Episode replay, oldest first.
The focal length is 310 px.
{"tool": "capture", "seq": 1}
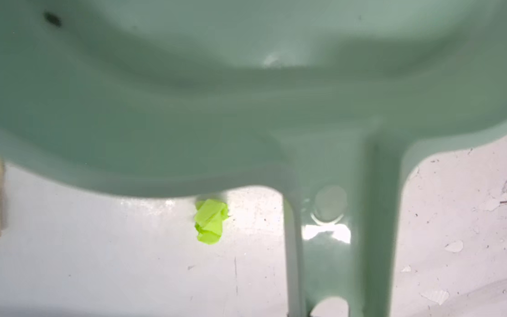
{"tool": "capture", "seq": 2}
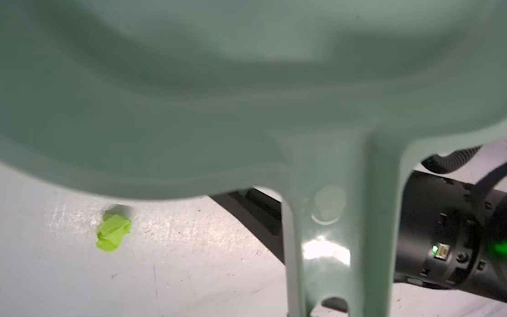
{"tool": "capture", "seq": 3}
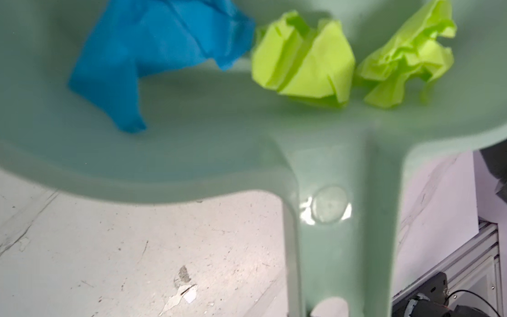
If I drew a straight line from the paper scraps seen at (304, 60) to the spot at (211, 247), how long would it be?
approx. 12.5 inches
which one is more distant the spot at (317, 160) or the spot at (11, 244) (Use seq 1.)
the spot at (11, 244)
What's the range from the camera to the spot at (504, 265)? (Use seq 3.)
approx. 25.1 inches
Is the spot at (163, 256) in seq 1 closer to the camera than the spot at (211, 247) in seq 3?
yes
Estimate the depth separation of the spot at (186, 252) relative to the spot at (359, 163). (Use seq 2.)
approx. 8.2 inches
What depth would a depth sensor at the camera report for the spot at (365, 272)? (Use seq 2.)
approx. 3.2 inches
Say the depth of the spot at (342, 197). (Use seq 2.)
approx. 2.9 inches
